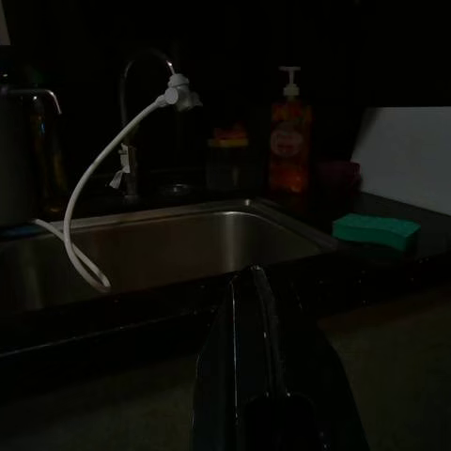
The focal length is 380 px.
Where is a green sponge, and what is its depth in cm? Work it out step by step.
Pixel: (391, 232)
Edge pixels: (333, 222), (413, 237)
Apparent size = sqrt((413 - 333)^2 + (237 - 222)^2) = 81 px
Real size ≈ 11.5 cm
Distance = focal length * real size / apparent size = 380 * 11.5 / 81 = 54.0 cm
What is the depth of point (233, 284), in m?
0.098
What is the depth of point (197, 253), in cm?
85.2
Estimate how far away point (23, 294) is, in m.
0.692
